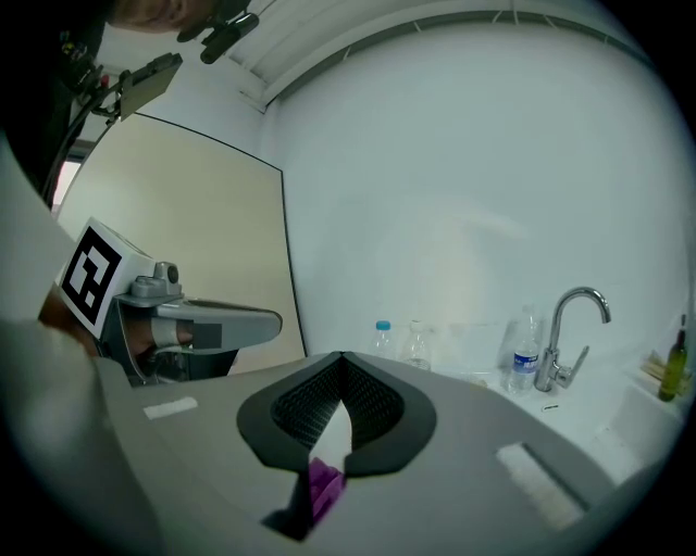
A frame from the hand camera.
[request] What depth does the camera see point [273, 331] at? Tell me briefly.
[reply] Depth: 5.2 inches.
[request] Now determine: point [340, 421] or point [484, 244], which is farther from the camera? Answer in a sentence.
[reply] Point [484, 244] is farther.
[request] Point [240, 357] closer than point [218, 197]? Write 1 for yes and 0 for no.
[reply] 1
